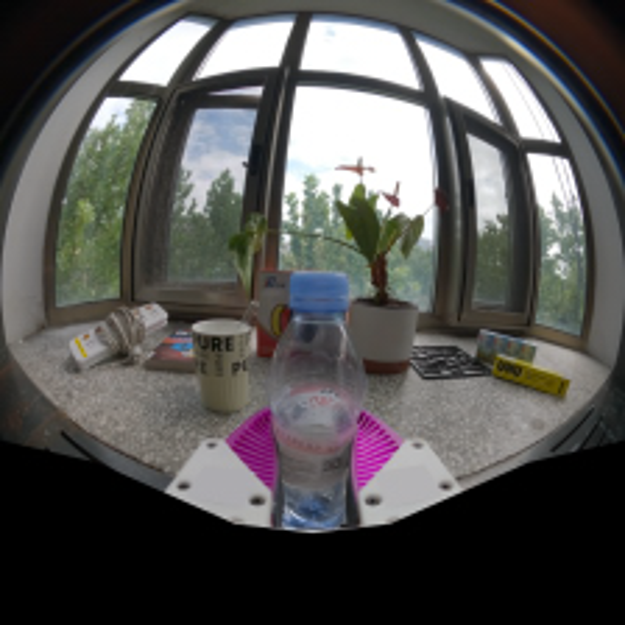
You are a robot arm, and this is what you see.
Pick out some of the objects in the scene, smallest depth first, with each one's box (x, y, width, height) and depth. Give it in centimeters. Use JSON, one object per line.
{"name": "white printed mug", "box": [193, 318, 58, 95], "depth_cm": 31.2}
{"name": "book", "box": [142, 329, 53, 45], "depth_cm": 48.6}
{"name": "potted plant", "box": [229, 159, 203, 215], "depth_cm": 50.3}
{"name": "red and white box", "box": [257, 271, 33, 86], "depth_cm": 55.7}
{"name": "battery pack", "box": [477, 329, 59, 37], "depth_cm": 55.7}
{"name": "black plastic grid", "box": [410, 346, 81, 33], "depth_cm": 59.2}

